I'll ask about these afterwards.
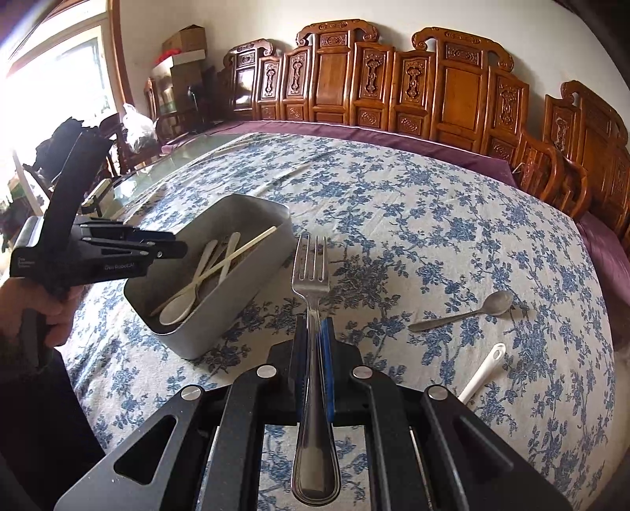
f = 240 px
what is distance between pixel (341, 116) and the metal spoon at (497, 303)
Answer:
roughly 50.6 inches
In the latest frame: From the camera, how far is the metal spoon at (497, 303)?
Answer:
roughly 8.6 inches
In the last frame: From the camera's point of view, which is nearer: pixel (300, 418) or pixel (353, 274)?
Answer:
pixel (300, 418)
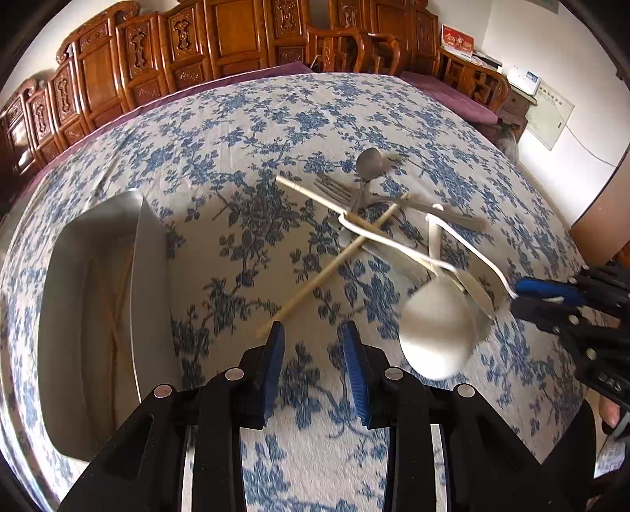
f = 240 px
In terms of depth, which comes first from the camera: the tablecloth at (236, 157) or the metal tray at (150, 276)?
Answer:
the metal tray
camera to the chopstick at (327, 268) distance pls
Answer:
roughly 7.3 inches
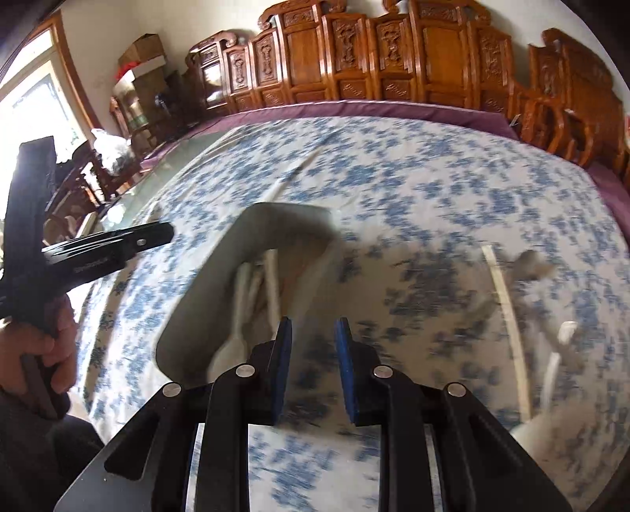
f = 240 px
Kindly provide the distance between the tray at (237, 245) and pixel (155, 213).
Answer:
roughly 12.5 inches
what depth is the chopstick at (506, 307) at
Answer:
roughly 7.3 inches
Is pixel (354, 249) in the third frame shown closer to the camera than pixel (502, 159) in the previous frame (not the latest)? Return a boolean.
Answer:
true
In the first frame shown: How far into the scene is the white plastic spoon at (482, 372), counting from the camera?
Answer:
roughly 6.9 inches
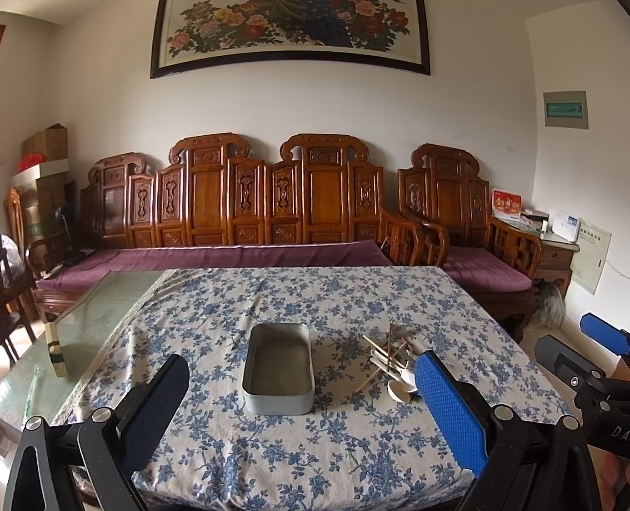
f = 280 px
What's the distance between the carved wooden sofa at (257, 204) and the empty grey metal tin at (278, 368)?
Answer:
roughly 48.1 inches
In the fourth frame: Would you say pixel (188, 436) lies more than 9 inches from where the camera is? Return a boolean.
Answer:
true
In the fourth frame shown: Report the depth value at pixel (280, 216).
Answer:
roughly 63.5 inches
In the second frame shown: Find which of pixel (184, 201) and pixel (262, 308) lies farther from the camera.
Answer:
pixel (184, 201)
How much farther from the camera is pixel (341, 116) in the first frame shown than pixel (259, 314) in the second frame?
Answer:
39.1 inches
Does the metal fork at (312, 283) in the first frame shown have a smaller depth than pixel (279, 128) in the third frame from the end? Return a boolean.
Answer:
true
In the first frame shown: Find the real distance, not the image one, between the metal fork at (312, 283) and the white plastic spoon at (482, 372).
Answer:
roughly 7.5 inches
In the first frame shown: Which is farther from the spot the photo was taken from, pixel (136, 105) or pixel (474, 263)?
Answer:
pixel (136, 105)
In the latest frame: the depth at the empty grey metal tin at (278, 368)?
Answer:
roughly 20.8 inches
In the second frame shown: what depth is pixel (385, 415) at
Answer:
roughly 2.6 inches
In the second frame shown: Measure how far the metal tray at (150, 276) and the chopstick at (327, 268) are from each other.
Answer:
roughly 5.2 inches
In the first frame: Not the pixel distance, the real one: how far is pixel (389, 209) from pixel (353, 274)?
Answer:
roughly 6.0 inches
